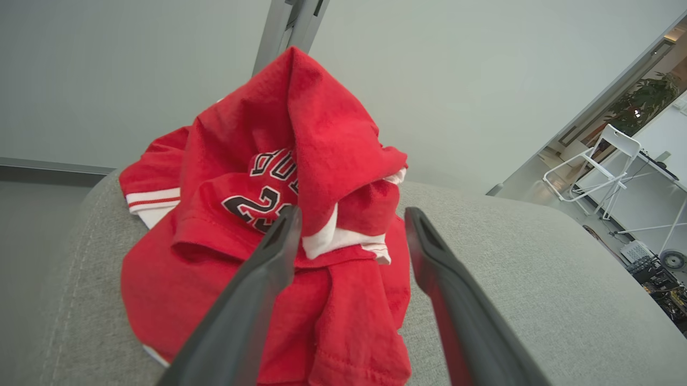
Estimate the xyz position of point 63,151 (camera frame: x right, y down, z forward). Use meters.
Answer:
(-0.502, -0.073, 0.446)

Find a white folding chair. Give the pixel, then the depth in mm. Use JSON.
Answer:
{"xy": [601, 166], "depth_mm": 2396}

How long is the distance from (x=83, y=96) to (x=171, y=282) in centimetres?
47.3

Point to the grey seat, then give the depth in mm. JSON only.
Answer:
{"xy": [536, 279], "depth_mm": 364}

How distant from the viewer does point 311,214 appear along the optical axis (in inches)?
4.78

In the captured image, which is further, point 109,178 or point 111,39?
point 111,39

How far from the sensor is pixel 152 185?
0.203 meters

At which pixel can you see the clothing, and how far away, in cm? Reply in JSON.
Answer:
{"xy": [279, 177], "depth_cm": 14.5}

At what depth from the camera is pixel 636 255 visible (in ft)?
6.743

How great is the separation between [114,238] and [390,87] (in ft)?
1.795

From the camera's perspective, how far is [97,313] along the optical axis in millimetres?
149

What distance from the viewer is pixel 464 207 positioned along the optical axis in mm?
433

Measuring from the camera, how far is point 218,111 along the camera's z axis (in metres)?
0.153

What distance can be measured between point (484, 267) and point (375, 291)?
0.249 meters

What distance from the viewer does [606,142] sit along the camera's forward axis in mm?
2469

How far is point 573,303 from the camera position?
1.193ft

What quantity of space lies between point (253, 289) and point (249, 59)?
476mm

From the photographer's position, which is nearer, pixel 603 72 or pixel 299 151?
pixel 299 151

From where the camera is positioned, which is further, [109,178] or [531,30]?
[531,30]

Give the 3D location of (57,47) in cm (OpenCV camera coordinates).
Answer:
(-40.4, -20.6, 34.3)
